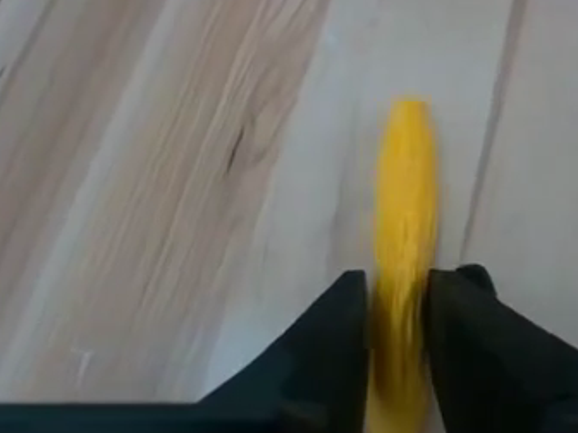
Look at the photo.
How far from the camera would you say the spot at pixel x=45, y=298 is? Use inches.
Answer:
~4.9 in
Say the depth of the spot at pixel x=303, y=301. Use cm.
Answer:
~11.0 cm
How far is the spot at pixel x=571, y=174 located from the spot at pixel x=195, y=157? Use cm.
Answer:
~7.9 cm
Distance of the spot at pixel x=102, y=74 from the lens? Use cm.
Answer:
~13.9 cm
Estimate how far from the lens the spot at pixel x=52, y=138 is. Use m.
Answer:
~0.136 m
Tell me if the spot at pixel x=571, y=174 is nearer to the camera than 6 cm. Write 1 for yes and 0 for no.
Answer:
0
